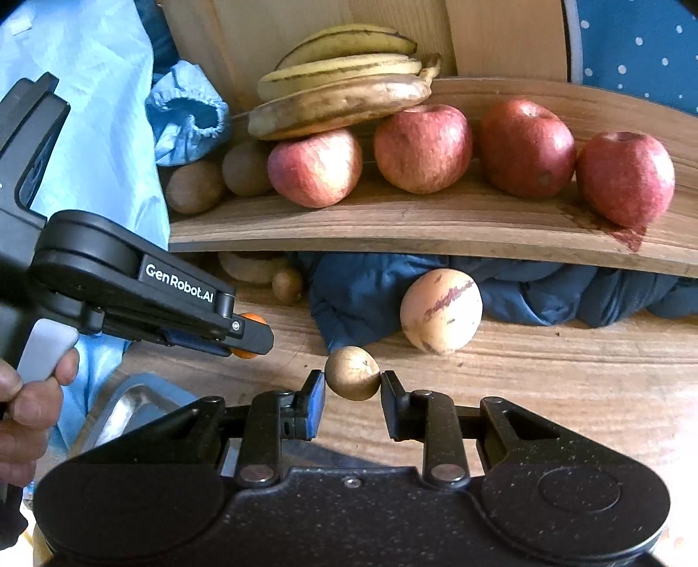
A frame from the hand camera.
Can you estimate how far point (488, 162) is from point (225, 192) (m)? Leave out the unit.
0.217
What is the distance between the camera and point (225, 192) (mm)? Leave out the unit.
269
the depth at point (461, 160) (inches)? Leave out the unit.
7.0
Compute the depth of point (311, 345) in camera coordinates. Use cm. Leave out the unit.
22.9
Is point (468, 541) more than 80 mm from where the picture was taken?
No.
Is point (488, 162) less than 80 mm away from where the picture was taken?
No.
